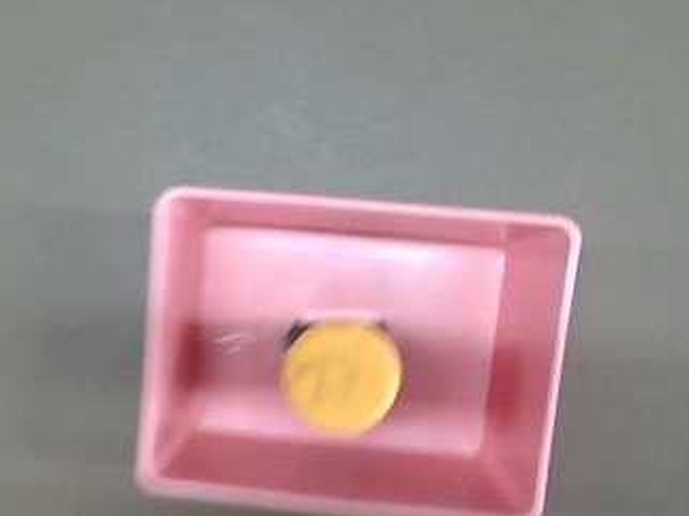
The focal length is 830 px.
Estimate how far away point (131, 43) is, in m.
0.346
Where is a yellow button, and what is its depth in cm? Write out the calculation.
Pixel: (343, 365)
Opposite edges: (283, 376), (401, 376)
Apparent size = 401 - 283 = 118 px
True size: about 3.9 cm
Distance from the camera = focal length * true size / apparent size = 830 * 3.9 / 118 = 27.4 cm
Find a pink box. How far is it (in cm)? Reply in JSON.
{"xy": [471, 287], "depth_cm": 34.6}
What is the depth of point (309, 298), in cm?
35.3
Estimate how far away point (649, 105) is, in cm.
33.1
